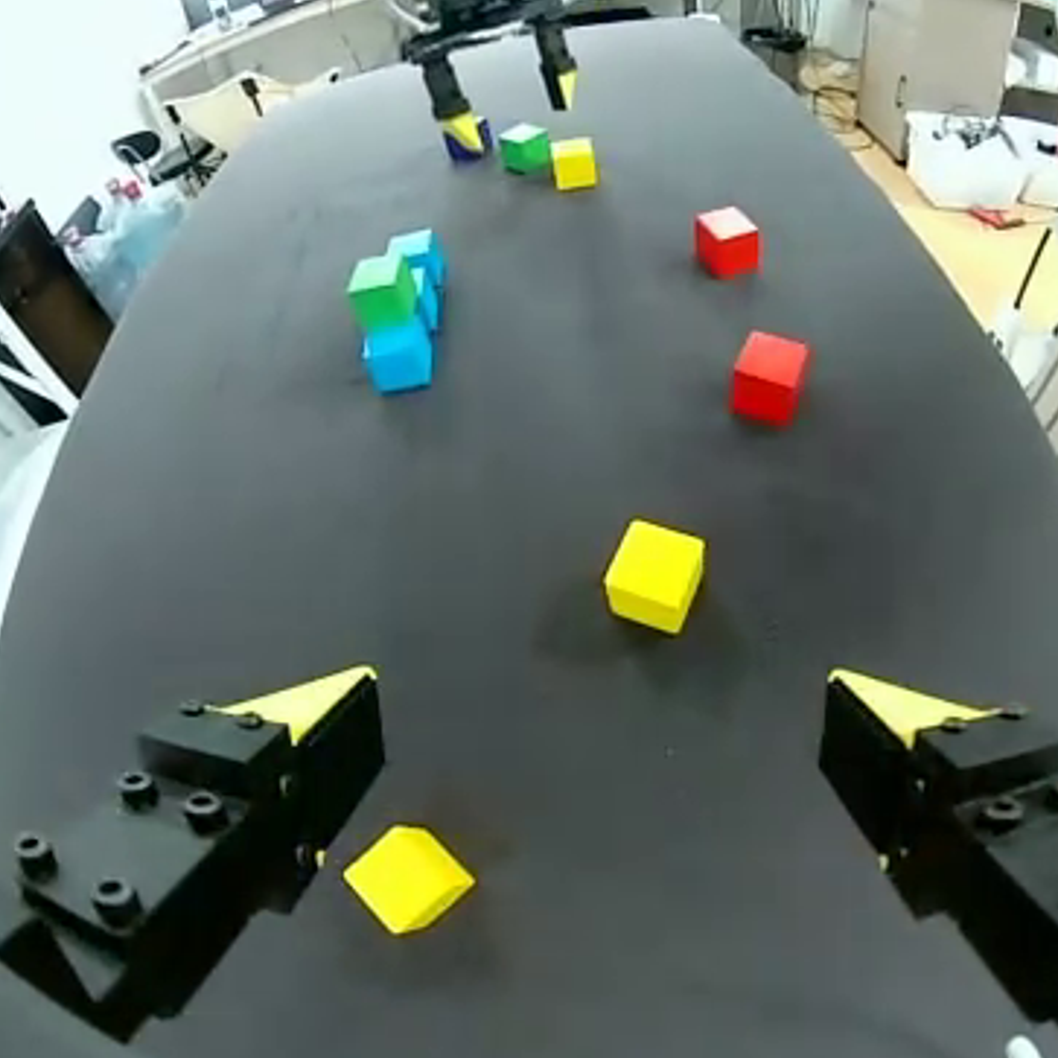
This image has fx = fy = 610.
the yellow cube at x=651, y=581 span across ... 3.3 cm
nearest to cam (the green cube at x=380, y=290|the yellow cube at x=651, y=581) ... the yellow cube
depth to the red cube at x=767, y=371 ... 28.0 cm
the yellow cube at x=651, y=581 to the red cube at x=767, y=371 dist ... 11.8 cm
